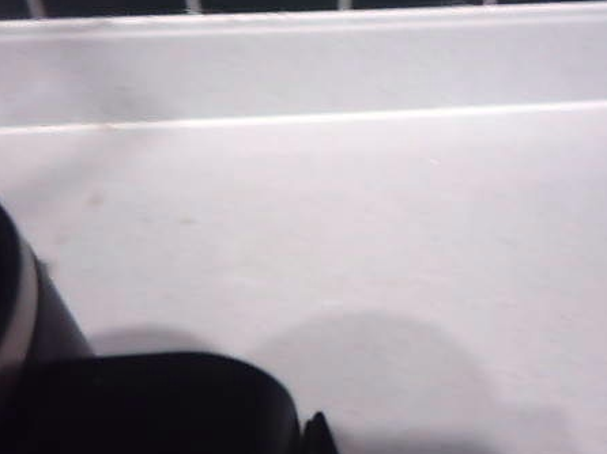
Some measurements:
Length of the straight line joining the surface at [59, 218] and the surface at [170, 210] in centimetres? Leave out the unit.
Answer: 4.8
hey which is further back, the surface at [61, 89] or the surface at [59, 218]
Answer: surface at [61, 89]
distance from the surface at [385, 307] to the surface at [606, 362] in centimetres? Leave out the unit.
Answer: 8.0
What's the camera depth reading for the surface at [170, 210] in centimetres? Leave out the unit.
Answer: 28.8
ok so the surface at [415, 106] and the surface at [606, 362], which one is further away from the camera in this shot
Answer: surface at [415, 106]
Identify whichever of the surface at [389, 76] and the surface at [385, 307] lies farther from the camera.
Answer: surface at [389, 76]
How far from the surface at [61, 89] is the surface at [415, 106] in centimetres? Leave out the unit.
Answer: 18.8
